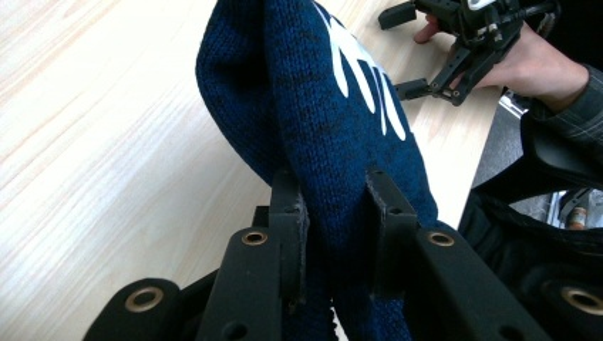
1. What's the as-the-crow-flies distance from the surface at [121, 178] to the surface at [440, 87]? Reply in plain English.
The straight-line distance between the surface at [121, 178] and the surface at [440, 87] is 30.0 cm.
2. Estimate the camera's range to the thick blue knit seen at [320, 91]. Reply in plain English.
The thick blue knit seen at [320, 91] lies at roughly 8.9 cm from the camera.
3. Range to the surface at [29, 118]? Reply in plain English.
The depth of the surface at [29, 118] is 24.1 cm.
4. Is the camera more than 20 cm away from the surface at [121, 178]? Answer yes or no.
yes
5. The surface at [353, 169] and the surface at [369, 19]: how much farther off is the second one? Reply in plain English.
The range offset of the surface at [369, 19] beyond the surface at [353, 169] is 27.6 cm.
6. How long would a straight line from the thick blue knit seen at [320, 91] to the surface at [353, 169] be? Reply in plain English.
The Euclidean distance from the thick blue knit seen at [320, 91] to the surface at [353, 169] measures 2.5 cm.
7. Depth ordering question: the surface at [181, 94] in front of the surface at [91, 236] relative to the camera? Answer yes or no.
no
